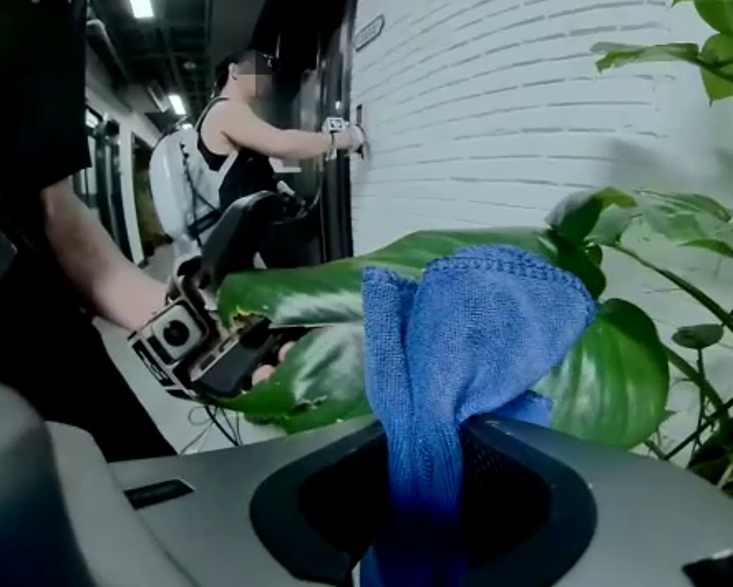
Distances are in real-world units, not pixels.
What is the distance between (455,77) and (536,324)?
3.204 ft

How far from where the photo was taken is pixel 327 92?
2.124 m

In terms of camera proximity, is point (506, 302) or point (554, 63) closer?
point (506, 302)

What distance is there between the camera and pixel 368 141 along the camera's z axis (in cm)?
124.4

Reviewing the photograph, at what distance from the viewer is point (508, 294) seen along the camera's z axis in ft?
0.284

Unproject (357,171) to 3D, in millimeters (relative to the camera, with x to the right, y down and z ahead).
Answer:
(-75, -713, 1417)

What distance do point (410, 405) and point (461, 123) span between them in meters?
0.909

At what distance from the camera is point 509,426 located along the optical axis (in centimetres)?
7.1

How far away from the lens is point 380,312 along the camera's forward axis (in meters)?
0.097

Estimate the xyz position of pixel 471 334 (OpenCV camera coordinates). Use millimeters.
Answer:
(38, 15, 87)

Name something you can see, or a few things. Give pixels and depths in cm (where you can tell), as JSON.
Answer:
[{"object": "leaf", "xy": [297, 299]}, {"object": "cloth", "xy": [470, 320], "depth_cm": 8.8}]

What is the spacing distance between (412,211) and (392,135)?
0.389 meters

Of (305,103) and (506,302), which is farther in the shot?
(305,103)

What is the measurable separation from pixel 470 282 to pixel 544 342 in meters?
0.039

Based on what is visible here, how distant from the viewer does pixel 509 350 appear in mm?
84

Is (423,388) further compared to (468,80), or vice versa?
(468,80)

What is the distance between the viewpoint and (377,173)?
4.036 ft

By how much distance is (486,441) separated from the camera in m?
0.069
